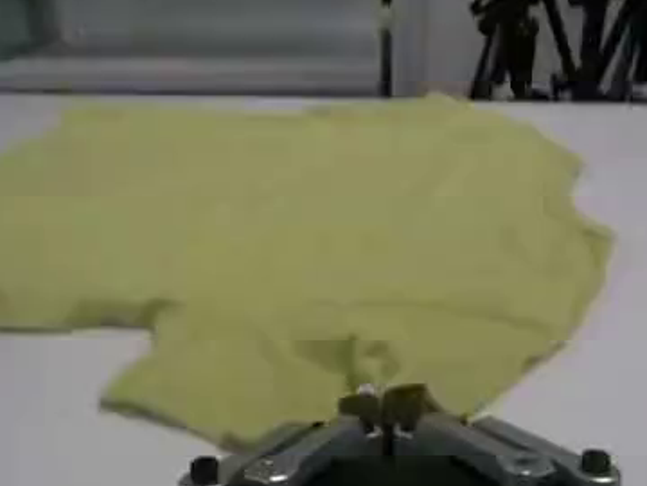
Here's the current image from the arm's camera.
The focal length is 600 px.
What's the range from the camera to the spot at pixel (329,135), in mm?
580 millimetres

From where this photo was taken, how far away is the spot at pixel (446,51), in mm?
1567 millimetres

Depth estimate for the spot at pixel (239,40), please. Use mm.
1478 millimetres

